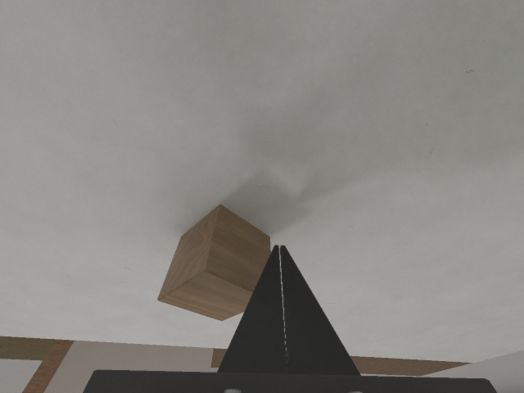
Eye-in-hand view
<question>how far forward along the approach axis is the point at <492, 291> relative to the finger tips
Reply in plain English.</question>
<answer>I'd say 3.4 cm.</answer>
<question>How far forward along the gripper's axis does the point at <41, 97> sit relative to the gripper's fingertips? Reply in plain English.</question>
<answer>2.1 cm or so.</answer>
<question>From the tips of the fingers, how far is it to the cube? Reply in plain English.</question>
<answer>About 3.5 cm straight-line.</answer>
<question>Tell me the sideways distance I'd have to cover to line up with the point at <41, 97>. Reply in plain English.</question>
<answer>It's 10.3 cm left.</answer>
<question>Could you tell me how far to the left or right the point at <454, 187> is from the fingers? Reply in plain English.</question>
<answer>About 10.2 cm right.</answer>
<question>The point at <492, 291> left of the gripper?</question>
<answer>nope</answer>
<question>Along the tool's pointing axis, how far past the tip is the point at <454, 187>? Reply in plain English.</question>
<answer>I'd say 2.7 cm.</answer>
